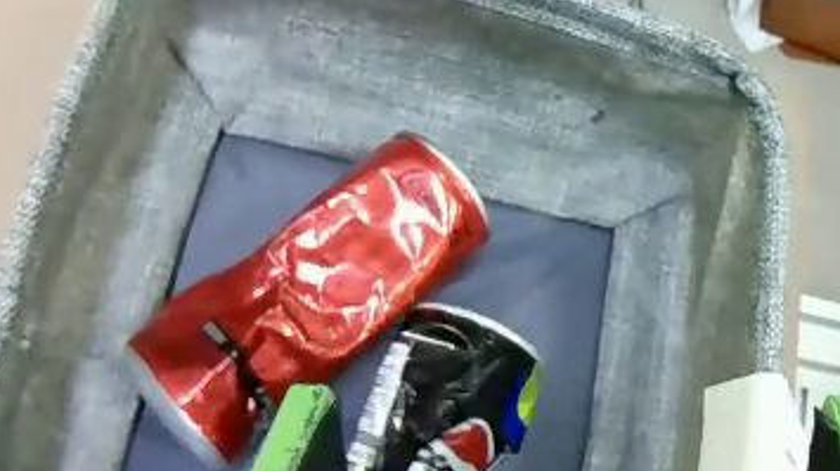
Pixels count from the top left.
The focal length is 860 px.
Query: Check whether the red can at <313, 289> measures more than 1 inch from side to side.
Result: yep
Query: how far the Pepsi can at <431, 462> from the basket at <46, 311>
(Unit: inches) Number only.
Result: 5.0
